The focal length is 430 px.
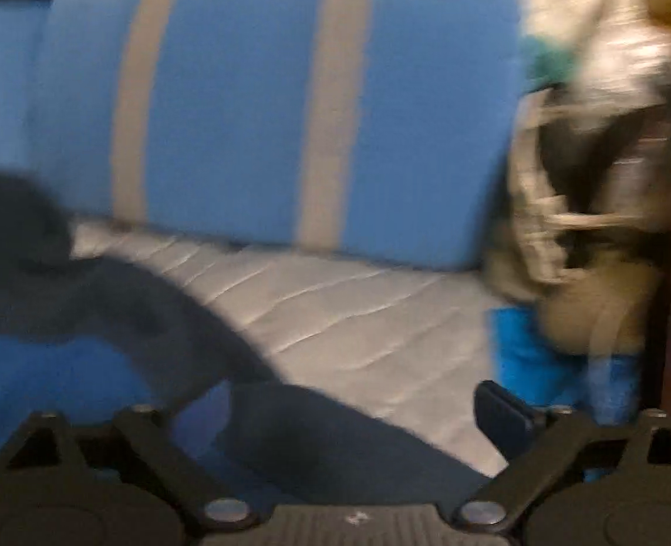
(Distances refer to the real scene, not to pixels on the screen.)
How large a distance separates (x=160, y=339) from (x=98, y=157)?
24.9cm

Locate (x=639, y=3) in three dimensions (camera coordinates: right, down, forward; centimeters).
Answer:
(42.2, -38.4, 41.6)

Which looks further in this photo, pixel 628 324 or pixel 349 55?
pixel 349 55

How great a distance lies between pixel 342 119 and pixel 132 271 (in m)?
0.228

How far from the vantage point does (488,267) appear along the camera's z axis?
1.385 feet

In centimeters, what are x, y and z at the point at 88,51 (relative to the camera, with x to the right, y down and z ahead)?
(-27.4, -24.3, 38.0)

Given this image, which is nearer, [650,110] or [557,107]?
[650,110]

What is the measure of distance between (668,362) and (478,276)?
223 millimetres

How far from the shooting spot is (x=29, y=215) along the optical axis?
354 mm

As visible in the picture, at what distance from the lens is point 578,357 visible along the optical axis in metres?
0.319

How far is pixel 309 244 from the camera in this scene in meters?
0.440

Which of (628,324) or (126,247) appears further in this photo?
(126,247)

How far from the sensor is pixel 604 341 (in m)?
0.288

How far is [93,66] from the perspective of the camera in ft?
1.260

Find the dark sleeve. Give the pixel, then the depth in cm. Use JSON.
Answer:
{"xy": [216, 335], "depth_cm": 31.6}

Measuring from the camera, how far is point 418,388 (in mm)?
324

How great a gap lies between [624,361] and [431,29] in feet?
1.093

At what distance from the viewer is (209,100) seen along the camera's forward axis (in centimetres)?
39.0
